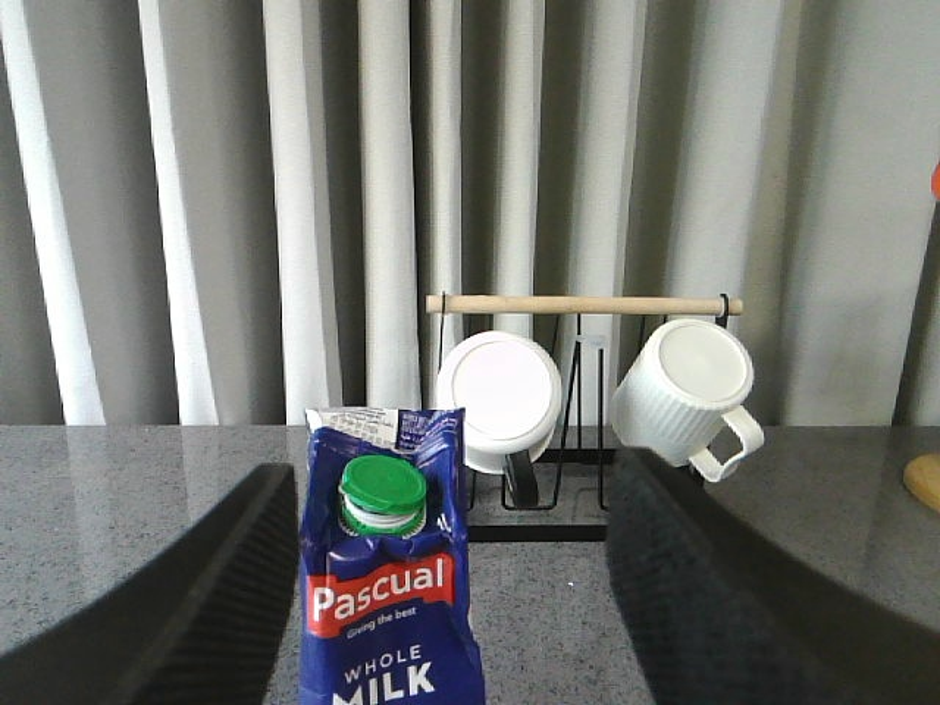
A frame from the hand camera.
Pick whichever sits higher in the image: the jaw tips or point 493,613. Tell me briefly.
In the image, the jaw tips appear higher than point 493,613.
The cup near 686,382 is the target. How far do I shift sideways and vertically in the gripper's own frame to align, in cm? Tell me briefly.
Go 15.3 centimeters right and 13.9 centimeters down.
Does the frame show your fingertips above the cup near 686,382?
No.
